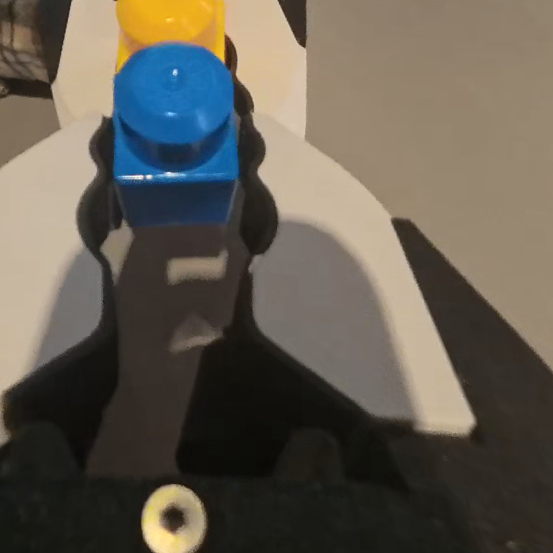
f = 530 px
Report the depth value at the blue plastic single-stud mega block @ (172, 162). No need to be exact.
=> 5 in
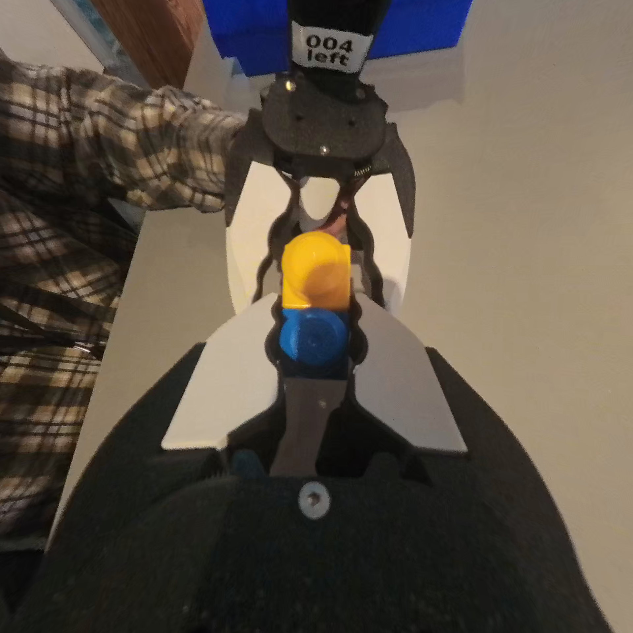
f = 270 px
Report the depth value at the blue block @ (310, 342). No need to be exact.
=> 4 in
